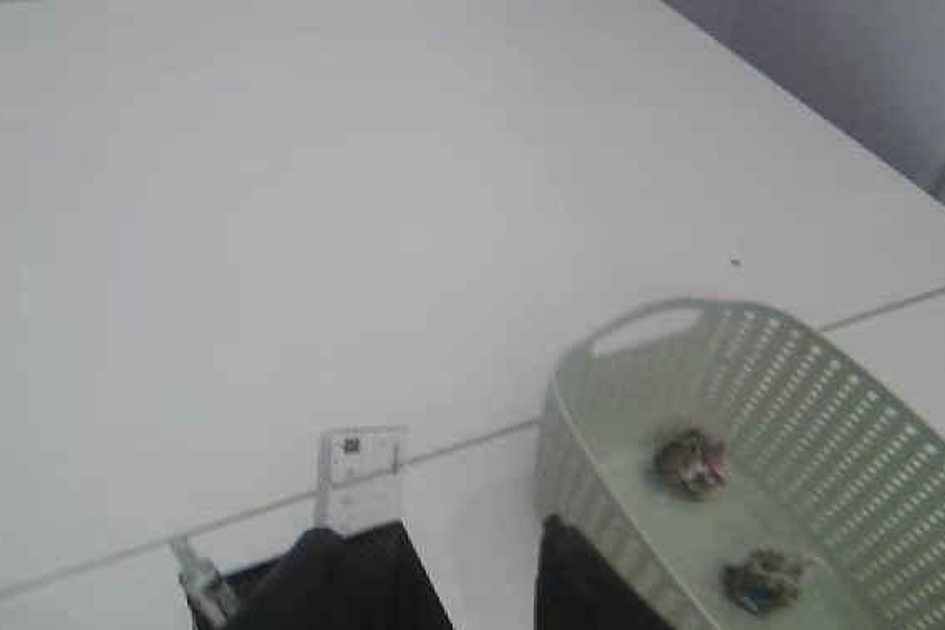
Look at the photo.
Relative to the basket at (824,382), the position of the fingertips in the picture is lower.
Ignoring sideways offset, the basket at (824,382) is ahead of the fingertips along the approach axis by 27.1 cm.
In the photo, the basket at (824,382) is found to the right of the gripper.
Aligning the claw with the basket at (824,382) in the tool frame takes 18.9 cm right and 7.7 cm down.
